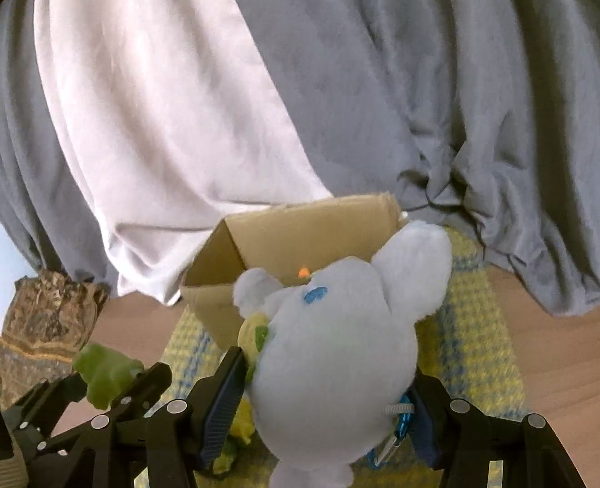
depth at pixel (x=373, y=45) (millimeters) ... 263
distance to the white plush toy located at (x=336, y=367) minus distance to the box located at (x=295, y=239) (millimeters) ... -271
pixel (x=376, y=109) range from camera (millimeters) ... 311
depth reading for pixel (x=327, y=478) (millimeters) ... 81
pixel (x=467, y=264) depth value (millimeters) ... 362
